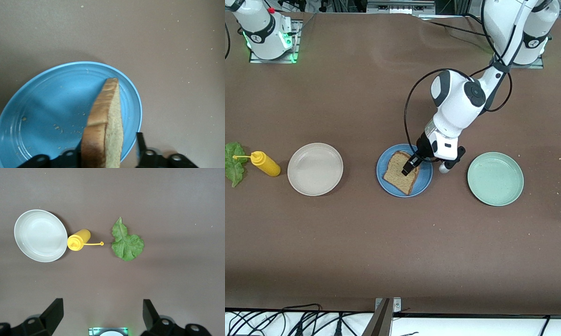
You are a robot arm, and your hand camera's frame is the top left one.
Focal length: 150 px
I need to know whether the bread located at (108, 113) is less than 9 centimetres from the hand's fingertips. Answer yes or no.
Yes.
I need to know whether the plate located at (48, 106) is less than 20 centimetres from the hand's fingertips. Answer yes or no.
Yes.
